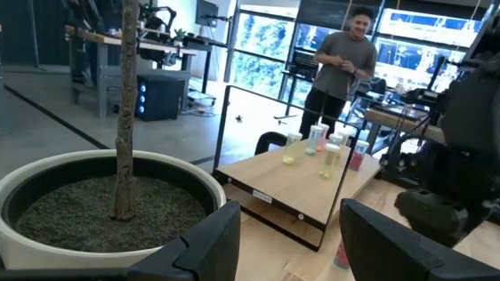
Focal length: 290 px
the 3d offset from hand to the round white plant pot at (x=26, y=254) in hand frame left 118 mm / down 28 mm / forward 11 mm
Left/right offset of the potted plant at (x=76, y=217) with respect to the end effector? left 126 mm
Does pointing the jaws straight at the potted plant at (x=76, y=217) require an upward or a downward shift in the gripper camera image? down
Along the tool's pointing axis, how far past the tip is the potted plant at (x=76, y=217)? about 57 mm
